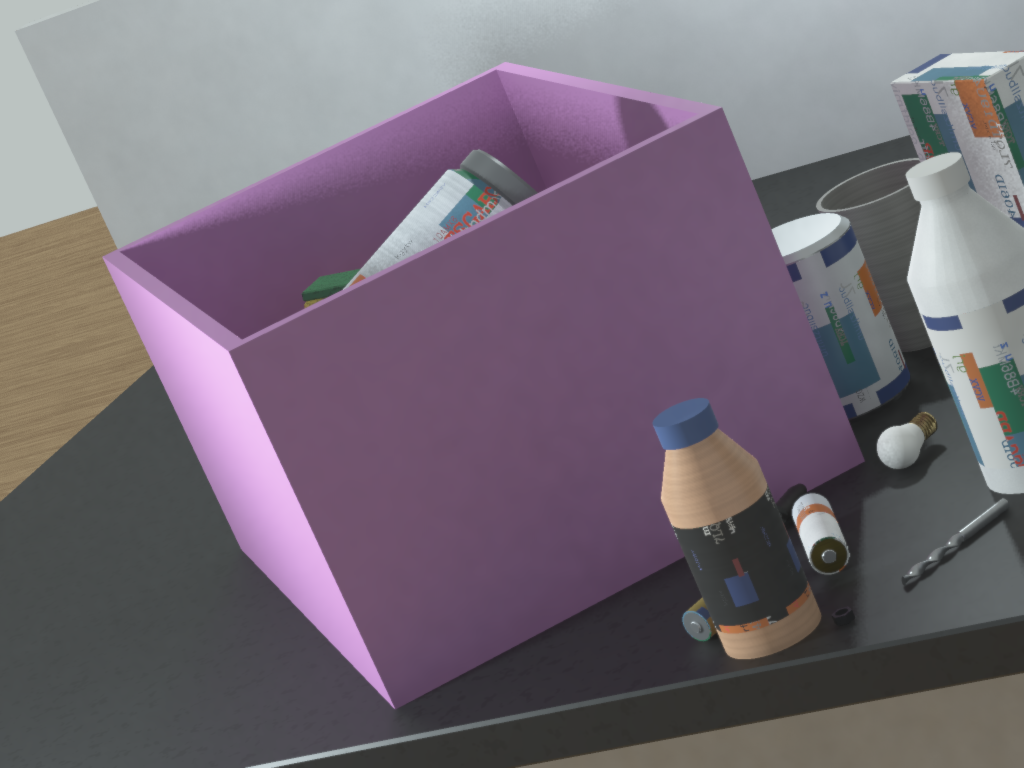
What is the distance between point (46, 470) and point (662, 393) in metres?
0.893

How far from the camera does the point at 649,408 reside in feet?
5.263

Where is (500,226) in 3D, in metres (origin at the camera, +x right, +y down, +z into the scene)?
(-0.006, -0.084, 1.561)

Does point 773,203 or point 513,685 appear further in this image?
point 773,203

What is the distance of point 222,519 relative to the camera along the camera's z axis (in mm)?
2045

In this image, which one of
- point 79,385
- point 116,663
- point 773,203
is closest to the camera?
point 116,663

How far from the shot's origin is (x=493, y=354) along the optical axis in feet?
5.158

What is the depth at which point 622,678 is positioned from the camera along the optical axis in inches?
59.16

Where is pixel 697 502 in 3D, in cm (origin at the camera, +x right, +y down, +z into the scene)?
(9.1, 5.8, 143.2)

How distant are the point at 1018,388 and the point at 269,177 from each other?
2.022 ft

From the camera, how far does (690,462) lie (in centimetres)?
143.5

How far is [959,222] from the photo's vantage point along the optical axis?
148.1cm

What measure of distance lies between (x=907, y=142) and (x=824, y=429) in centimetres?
64.3

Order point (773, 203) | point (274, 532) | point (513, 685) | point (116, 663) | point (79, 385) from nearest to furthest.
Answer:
1. point (513, 685)
2. point (274, 532)
3. point (116, 663)
4. point (773, 203)
5. point (79, 385)

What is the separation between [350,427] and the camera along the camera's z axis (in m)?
1.555

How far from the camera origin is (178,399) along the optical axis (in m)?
1.883

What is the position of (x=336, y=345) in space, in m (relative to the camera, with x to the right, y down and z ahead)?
(-0.093, -0.020, 1.545)

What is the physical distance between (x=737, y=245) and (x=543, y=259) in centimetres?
11.2

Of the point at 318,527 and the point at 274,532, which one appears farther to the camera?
the point at 274,532

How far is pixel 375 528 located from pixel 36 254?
562.7cm

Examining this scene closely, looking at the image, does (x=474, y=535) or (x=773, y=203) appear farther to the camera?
(x=773, y=203)

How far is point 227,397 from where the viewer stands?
1628 mm

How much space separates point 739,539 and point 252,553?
0.550m
